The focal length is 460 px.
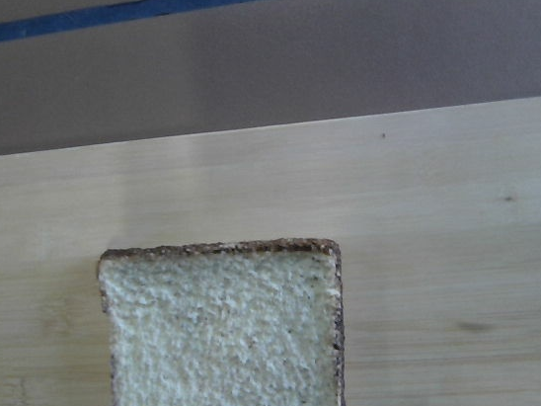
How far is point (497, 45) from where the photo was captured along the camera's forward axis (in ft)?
0.703

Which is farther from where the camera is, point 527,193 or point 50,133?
point 50,133

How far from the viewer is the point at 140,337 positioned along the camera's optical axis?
0.207 m

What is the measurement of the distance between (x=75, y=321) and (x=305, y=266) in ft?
0.384

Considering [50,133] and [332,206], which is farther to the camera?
[50,133]

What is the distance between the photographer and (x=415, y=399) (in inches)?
8.10

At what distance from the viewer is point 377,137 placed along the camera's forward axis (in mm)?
209

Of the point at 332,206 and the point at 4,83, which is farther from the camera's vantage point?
the point at 4,83

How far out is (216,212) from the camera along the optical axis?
21.6 cm

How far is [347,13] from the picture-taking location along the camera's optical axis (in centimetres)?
22.2

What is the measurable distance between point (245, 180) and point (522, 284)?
13.3 cm

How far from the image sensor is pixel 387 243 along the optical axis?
0.682 ft

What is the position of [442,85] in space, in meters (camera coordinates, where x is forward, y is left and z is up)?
(0.217, -0.082, 0.056)

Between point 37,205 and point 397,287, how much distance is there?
0.177 meters

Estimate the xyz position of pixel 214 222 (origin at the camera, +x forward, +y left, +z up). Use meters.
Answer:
(0.216, 0.026, -0.009)

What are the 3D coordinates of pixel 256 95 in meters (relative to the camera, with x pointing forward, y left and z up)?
(0.227, 0.007, 0.054)

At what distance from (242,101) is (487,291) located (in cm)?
14.5

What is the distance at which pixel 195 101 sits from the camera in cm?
23.0

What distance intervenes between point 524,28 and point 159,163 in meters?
0.185

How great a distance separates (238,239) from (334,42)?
106 mm

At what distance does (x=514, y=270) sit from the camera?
0.663ft
